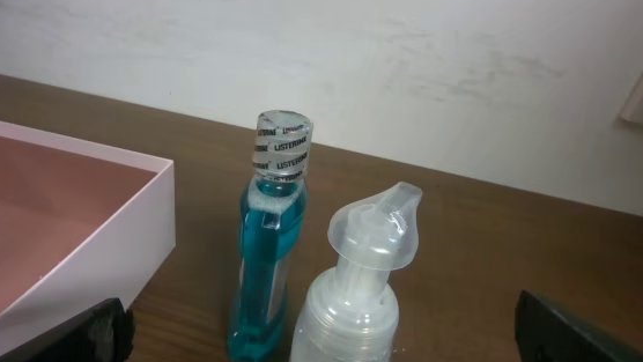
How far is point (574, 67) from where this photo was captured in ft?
1.705

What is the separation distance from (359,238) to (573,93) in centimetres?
53.3

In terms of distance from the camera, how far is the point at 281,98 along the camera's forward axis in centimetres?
60.0

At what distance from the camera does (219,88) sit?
60.7cm

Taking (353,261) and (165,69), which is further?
(165,69)

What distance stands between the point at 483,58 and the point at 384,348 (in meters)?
0.485

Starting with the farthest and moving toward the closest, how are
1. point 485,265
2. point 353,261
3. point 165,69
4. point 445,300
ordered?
point 165,69, point 485,265, point 445,300, point 353,261

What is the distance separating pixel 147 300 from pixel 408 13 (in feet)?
1.549

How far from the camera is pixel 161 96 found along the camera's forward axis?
0.629 m

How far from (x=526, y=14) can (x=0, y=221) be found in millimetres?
645

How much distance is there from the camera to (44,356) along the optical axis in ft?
0.213

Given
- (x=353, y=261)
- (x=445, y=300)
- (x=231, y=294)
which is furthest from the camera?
(x=445, y=300)

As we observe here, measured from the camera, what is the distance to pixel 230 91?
1.992 feet

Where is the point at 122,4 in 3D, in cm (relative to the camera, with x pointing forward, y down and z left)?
(56.6, -27.5, 31.0)

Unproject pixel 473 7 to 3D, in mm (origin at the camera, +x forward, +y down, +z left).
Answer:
(503, -230, -201)

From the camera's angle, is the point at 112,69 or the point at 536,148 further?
the point at 112,69

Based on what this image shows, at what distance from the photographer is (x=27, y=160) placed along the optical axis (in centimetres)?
33.2

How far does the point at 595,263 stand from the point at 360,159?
1.093 ft

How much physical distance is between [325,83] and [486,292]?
0.364 meters

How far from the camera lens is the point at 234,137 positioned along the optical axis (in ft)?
1.943

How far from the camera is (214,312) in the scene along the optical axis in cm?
29.6

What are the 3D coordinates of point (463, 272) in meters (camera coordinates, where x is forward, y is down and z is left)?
(0.401, 0.097, -0.149)
